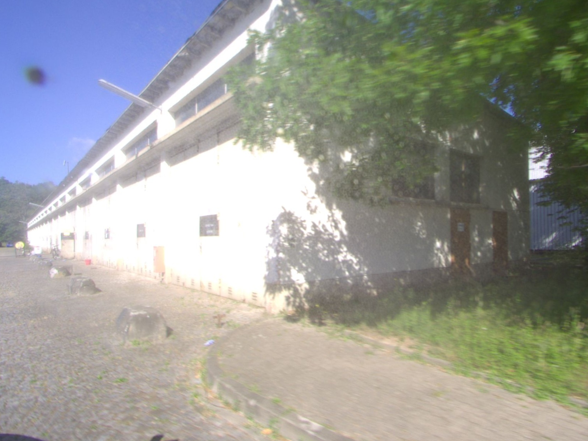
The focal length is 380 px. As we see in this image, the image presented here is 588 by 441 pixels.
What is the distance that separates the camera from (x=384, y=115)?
257 centimetres

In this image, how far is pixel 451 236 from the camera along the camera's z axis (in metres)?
9.33

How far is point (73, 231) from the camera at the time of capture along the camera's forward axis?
28438 mm

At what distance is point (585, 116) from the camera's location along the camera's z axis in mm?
2409

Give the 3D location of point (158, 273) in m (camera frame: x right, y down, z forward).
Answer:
(-4.16, 1.58, 12.19)

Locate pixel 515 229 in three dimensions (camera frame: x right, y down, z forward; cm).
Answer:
(691, 26, 1137)

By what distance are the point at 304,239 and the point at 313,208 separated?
22.9 inches

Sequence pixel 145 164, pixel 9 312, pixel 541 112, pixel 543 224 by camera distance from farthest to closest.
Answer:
pixel 543 224 → pixel 145 164 → pixel 9 312 → pixel 541 112

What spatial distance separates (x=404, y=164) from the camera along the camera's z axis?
394cm

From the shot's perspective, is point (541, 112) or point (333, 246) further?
point (333, 246)

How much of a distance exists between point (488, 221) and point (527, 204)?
8.74 feet

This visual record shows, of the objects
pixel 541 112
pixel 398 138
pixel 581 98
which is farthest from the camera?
pixel 398 138

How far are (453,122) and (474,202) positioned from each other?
8769 millimetres

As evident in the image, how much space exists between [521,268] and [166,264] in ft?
35.5

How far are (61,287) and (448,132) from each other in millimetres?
11946

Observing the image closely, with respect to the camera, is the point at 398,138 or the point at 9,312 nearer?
the point at 398,138

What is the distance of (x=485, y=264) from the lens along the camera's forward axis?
10299 mm

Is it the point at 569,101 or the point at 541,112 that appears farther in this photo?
the point at 541,112

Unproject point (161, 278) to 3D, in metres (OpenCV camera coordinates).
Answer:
(-4.10, 1.75, 12.23)

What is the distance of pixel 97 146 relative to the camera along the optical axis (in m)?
18.8

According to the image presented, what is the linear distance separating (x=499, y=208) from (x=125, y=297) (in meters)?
10.3

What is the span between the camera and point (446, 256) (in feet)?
30.1

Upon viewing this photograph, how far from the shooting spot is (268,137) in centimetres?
397
